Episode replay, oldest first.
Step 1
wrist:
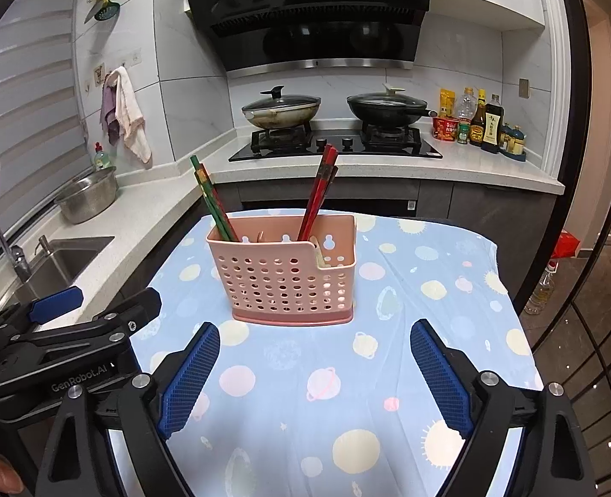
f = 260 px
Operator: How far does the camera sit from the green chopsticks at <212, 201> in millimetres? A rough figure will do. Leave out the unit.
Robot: 335
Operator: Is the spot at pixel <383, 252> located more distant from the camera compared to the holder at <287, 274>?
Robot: yes
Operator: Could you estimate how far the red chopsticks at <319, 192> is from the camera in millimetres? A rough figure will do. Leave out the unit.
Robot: 313
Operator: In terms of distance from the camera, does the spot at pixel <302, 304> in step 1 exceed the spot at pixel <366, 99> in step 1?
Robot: no
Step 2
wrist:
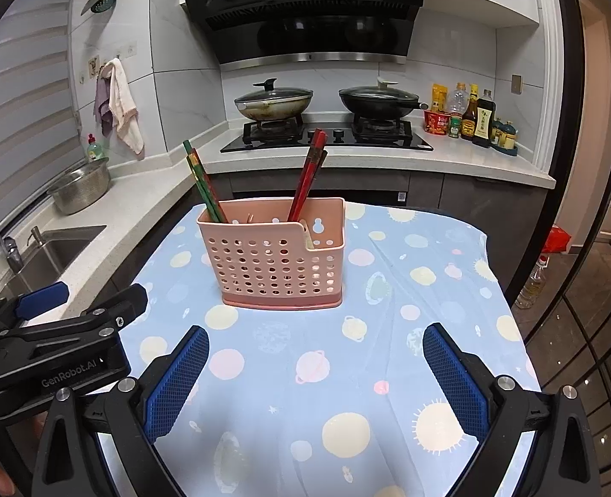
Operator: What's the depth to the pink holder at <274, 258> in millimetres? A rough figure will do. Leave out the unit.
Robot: 329
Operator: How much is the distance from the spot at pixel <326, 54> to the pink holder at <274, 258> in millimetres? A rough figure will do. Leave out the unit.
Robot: 1110
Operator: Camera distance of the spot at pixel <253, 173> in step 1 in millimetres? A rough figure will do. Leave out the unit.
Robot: 812
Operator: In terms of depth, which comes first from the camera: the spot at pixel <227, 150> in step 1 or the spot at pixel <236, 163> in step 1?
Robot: spot at pixel <236, 163> in step 1
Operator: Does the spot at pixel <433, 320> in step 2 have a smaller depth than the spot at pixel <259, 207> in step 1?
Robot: yes
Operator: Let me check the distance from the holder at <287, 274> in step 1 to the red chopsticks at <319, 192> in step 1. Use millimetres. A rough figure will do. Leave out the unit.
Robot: 107
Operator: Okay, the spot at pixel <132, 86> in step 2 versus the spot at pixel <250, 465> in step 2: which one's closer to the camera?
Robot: spot at pixel <250, 465> in step 2
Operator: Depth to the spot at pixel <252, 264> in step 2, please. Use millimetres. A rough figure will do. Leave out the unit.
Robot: 338
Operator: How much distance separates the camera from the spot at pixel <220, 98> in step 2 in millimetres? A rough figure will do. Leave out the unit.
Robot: 1156
